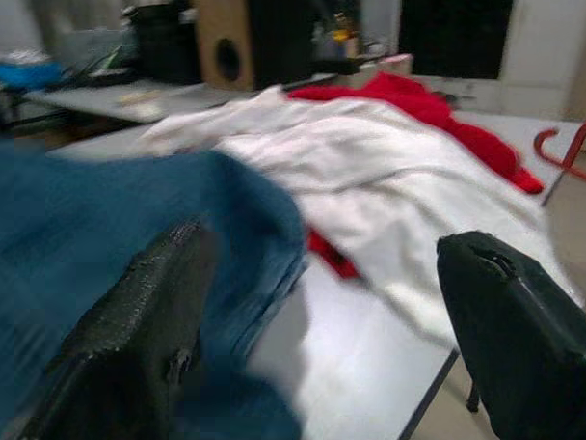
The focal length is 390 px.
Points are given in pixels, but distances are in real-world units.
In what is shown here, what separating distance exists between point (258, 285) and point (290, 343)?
1.78 inches

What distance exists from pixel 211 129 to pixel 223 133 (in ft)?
0.047

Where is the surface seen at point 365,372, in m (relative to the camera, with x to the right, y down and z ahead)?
(0.040, 0.084, 0.213)

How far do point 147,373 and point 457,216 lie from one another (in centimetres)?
26.8

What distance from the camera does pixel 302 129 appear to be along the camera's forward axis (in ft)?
1.365

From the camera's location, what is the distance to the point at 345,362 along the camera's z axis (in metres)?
0.220

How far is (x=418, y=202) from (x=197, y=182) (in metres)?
0.163

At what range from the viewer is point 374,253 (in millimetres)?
280

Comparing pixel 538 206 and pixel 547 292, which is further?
pixel 538 206

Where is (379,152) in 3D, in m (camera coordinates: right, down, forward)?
(0.075, -0.058, 0.339)

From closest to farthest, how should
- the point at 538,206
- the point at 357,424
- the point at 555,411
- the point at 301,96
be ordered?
the point at 555,411 → the point at 357,424 → the point at 538,206 → the point at 301,96

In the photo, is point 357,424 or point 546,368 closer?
point 546,368

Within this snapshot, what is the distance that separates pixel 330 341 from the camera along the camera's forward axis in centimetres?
23.5

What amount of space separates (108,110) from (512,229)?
35.25 inches

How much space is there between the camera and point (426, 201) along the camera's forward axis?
29.2cm

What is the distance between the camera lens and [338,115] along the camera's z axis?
0.425 metres

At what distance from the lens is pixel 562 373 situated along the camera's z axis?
5.8 cm

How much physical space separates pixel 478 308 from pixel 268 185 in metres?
0.195

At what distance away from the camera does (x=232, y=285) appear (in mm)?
216

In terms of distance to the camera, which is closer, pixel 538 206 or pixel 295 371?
pixel 295 371

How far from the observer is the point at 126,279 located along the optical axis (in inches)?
2.76

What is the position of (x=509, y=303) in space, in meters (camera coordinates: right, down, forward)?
(0.039, 0.015, 0.070)

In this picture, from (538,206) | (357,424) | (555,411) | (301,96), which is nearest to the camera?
(555,411)
